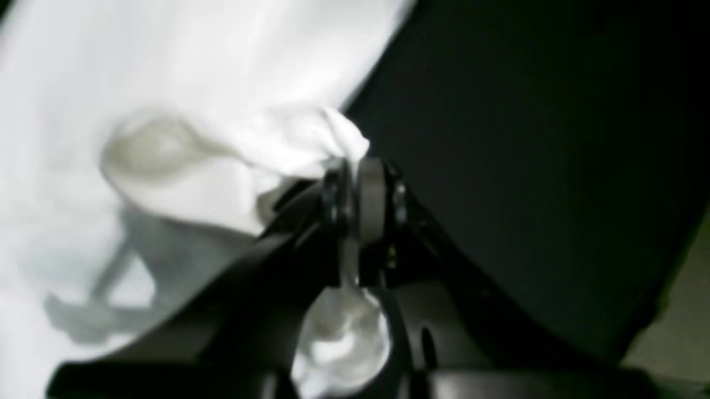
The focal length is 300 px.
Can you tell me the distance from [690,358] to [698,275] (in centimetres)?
7.8

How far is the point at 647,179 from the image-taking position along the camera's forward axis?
0.27 meters

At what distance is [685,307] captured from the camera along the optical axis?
10.95 inches

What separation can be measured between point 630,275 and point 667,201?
0.09 metres

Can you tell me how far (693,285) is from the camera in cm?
28.0

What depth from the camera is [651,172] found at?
0.28 m

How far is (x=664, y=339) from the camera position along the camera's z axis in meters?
0.27

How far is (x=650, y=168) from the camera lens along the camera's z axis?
27.5 centimetres

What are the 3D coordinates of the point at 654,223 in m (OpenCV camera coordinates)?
(0.271, 0.019, 0.274)

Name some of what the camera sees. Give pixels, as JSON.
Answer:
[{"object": "t-shirt", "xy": [183, 83]}, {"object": "black-draped table", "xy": [526, 138]}]

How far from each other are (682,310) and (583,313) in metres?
0.12

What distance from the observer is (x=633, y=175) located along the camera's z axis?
0.27 meters

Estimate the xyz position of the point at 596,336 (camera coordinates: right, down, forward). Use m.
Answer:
(0.199, 0.114, 0.252)

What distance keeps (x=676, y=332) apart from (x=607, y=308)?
0.304 feet

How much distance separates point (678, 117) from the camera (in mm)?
281
